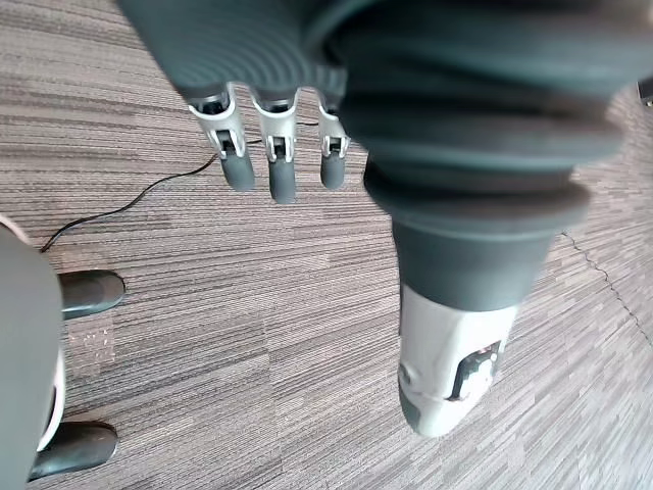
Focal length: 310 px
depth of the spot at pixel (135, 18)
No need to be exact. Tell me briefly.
Somewhere near 6 centimeters.
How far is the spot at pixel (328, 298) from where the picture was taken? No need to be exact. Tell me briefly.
About 71 centimeters from the camera.
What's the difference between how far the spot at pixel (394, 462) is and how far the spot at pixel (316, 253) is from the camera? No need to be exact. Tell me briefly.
Close to 10 centimeters.
